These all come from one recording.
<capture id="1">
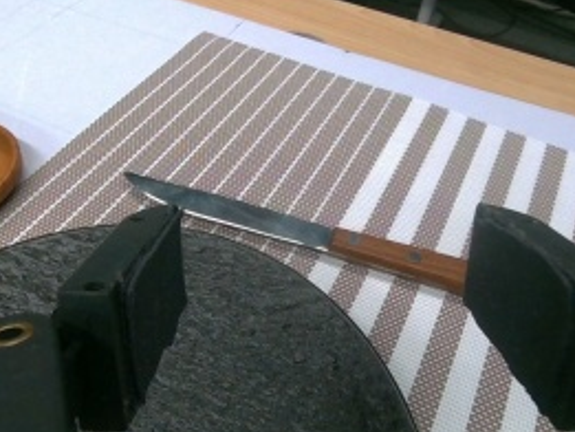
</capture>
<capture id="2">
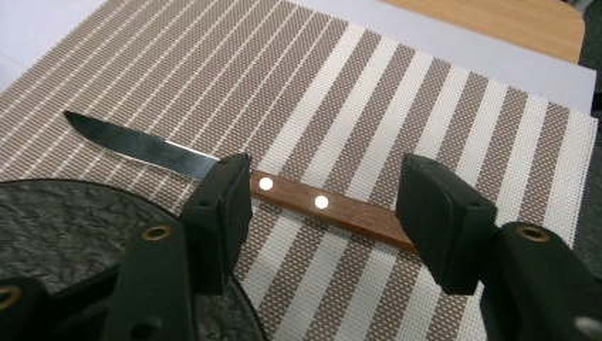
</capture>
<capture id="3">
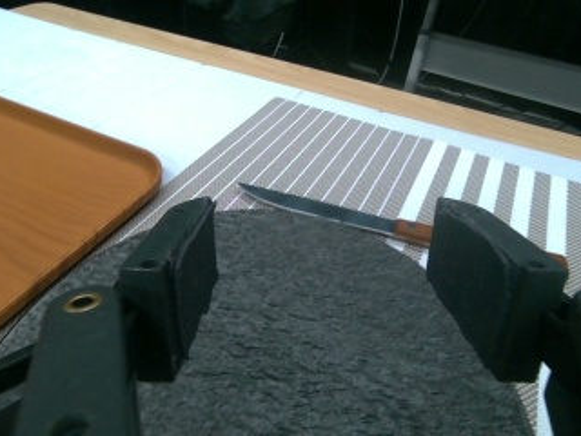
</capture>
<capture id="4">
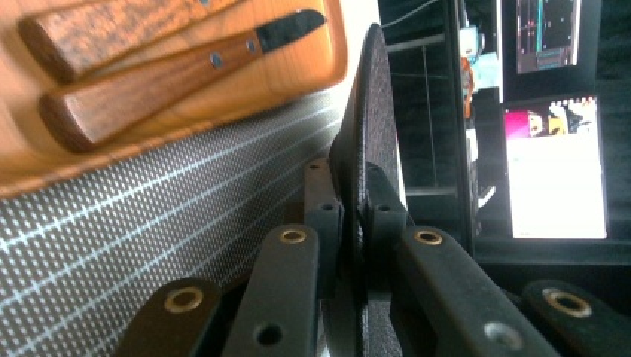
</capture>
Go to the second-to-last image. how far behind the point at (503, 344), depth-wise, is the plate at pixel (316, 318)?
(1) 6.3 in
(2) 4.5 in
(2)
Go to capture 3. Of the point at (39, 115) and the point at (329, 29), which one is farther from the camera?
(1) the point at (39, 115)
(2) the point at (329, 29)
(2)
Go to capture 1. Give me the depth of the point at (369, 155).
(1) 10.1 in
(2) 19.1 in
(1)
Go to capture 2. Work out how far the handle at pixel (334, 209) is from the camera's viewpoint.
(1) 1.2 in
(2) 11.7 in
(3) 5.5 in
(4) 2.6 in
(3)
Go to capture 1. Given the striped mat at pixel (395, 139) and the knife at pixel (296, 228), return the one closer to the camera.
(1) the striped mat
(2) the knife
(2)
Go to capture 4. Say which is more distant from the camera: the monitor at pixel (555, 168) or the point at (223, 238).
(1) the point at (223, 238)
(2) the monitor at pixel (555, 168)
(2)
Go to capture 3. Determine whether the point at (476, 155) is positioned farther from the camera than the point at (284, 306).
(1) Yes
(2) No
(1)
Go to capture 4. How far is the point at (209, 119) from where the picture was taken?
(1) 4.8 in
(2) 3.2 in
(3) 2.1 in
(1)
